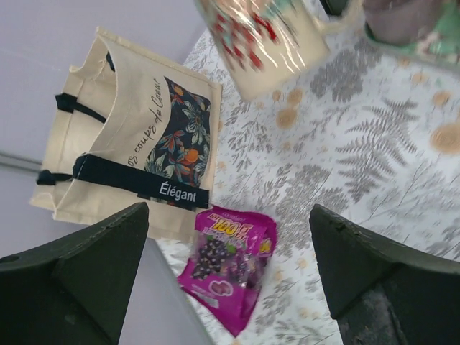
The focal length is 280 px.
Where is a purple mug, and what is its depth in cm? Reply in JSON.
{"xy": [397, 21], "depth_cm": 35.2}
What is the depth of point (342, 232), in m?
0.106
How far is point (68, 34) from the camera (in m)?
0.554
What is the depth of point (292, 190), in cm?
45.7
